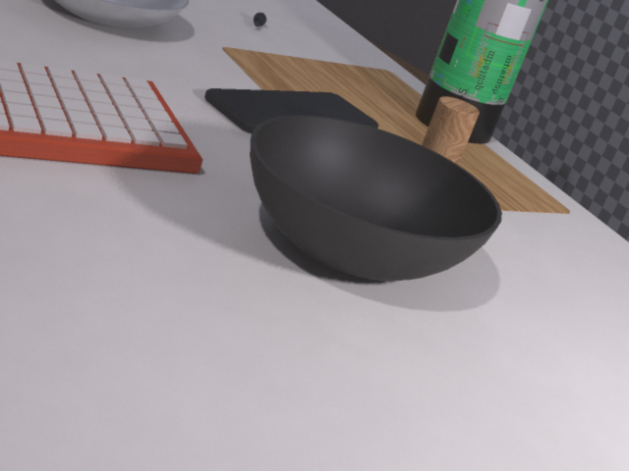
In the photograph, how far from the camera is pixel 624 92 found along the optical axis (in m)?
1.159

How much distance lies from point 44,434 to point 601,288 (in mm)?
421

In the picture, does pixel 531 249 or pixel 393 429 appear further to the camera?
pixel 531 249

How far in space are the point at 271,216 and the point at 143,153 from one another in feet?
0.354

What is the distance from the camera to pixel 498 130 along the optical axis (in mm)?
1359

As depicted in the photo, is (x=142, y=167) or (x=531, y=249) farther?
(x=531, y=249)

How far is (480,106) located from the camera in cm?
83.0

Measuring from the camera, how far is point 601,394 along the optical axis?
0.515 metres

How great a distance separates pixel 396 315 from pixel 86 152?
0.715 feet

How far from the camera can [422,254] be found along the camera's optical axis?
0.503 metres

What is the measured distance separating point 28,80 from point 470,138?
0.405 m

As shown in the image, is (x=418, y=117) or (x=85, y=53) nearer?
(x=85, y=53)

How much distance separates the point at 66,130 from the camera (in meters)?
0.572

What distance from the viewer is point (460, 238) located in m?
0.507

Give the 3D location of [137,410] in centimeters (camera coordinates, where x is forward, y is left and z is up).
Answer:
(38.8, 7.5, -7.4)

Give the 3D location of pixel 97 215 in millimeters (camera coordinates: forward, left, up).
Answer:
(525, 124, 12)

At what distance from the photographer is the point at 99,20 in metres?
0.814
